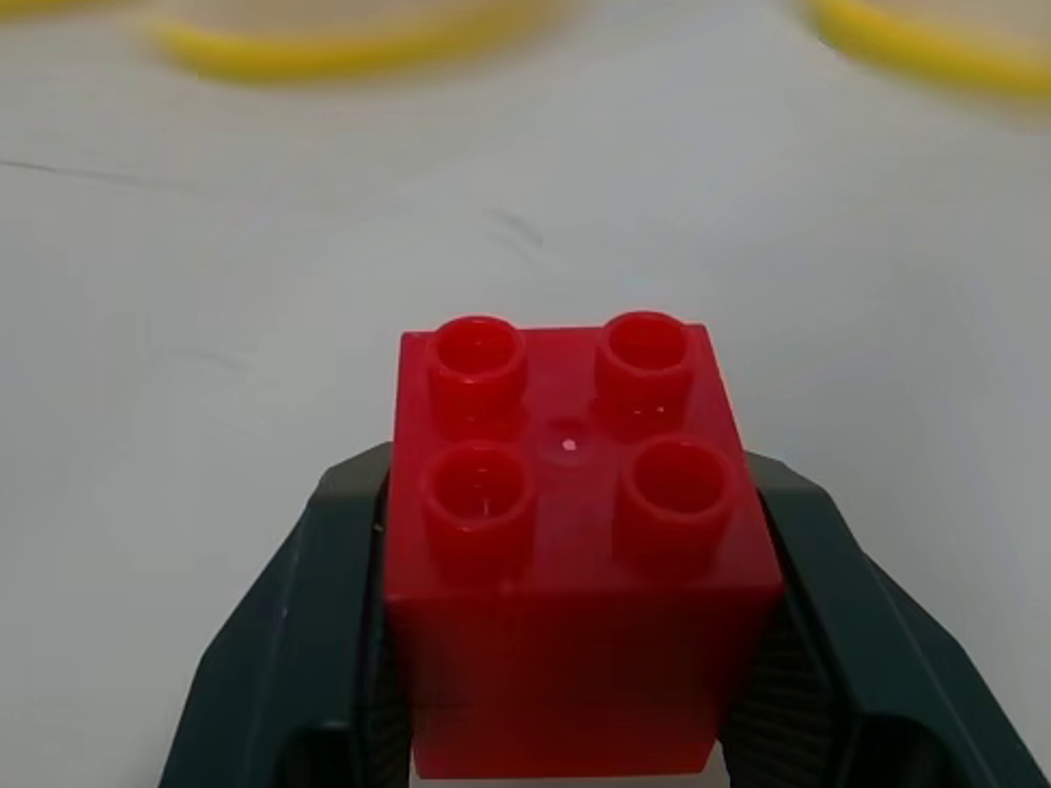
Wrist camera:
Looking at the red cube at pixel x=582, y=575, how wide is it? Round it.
About 3 cm.
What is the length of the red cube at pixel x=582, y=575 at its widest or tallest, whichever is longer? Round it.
It comes to about 4 cm.
